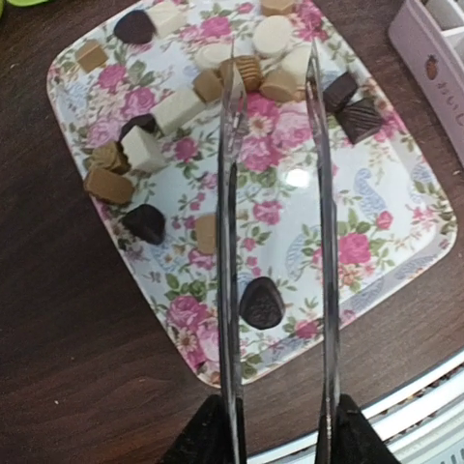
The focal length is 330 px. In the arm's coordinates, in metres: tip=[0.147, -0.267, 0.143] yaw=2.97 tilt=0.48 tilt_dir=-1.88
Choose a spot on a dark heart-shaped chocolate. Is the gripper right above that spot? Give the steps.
Dark heart-shaped chocolate: pixel (261, 308)
Where the gripper would land: (266, 333)
Error right in the picture ~ -0.003 m
Error up in the picture ~ 0.017 m
Picture right, in the arm's axes = (cos(yaw), sin(yaw)) = (cos(2.97), sin(2.97)) = (-0.985, 0.171)
Picture up, in the arm's axes = (-sin(yaw), cos(yaw)) = (-0.171, -0.985)
Move = error right * picture right + error up * picture up = -0.003 * (-0.985, 0.171) + 0.017 * (-0.171, -0.985) = (0.000, -0.017) m
New position = tip + move = (0.147, -0.267) + (0.000, -0.017) = (0.147, -0.284) m
Distance to move = sqrt(0.000**2 + (-0.017)**2) = 0.017 m
Lined up (within 0.02 m)? 0.017 < 0.02, so yes
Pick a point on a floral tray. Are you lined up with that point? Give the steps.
Floral tray: pixel (396, 221)
Where the gripper would land: (266, 333)
Error right in the picture ~ 0.094 m
Error up in the picture ~ 0.075 m
Picture right, in the arm's axes = (cos(yaw), sin(yaw)) = (cos(2.97), sin(2.97)) = (-0.985, 0.171)
Picture up, in the arm's axes = (-sin(yaw), cos(yaw)) = (-0.171, -0.985)
Move = error right * picture right + error up * picture up = 0.094 * (-0.985, 0.171) + 0.075 * (-0.171, -0.985) = (-0.105, -0.058) m
New position = tip + move = (0.147, -0.267) + (-0.105, -0.058) = (0.042, -0.325) m
Distance to move = sqrt((-0.105)**2 + (-0.058)**2) = 0.120 m
Lined up (within 0.02 m)? 0.120 >= 0.02, so no
